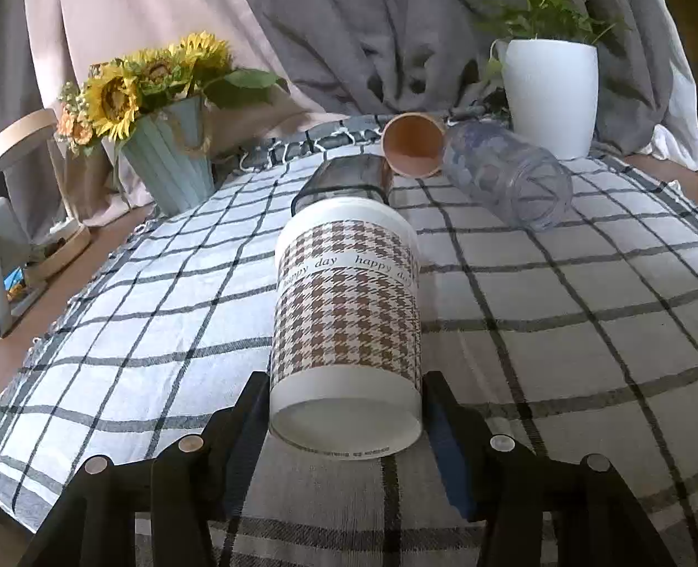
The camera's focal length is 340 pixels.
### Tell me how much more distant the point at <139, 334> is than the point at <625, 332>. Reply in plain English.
90mm farther.

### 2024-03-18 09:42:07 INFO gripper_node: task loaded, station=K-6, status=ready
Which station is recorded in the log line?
The log line records station K-6.

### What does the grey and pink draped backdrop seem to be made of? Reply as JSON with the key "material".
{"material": "fabric"}

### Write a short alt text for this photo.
Gripper around a patterned cup on checked cloth

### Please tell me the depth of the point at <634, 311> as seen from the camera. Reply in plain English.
The point at <634, 311> sits about 139mm away.

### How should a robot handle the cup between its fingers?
Grip gently to avoid crushing it

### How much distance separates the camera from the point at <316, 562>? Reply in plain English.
Estimated at 87mm.

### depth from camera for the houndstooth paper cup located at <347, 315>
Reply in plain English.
Estimated at 106mm.

